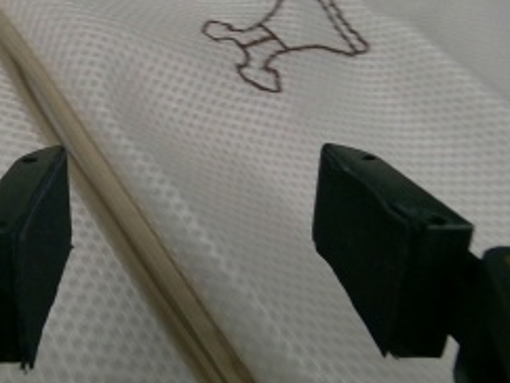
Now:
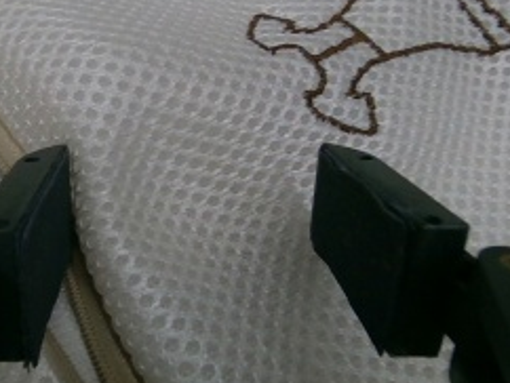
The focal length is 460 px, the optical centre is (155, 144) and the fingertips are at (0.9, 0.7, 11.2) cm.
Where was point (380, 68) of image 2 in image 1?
[283, 56]
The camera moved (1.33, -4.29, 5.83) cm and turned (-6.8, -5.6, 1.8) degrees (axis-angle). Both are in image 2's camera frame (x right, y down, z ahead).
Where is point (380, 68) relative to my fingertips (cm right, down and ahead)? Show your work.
Match in image 1: (283, 56)
Lens distortion: small
With the camera's turn undone = (283, 56) rotated by (6.8, 5.6, -1.8) degrees = (334, -11)
Parallax in y = -11 − 68 = -79 px
Pixels from centre = -11 − 144 = -155 px
Depth = (focal length × move down − pixels from centre × move ahead) ÷ parallax = (460 × (-4.29) − (-155) × 5.83) ÷ (-79) = (-1973.4 − (-903.65)) ÷ (-79) = -1069.75 ÷ (-79) = 13.5 cm
Right of the camera = (x − centre x) × depth ÷ focal length = (380 − 155) × 13.5 ÷ 460 = 6.6 cm
Down from the camera = (y − centre y) × depth ÷ focal length = (68 − 144) × 13.5 ÷ 460 = -2.2 cm
From the fingertips = (right, down, depth) − fingertips = (6.6, -2.2, 13.5) − (0.9, 0.7, 11.2) = (5.7, -2.9, 2.3) cm
Between the fingers? no
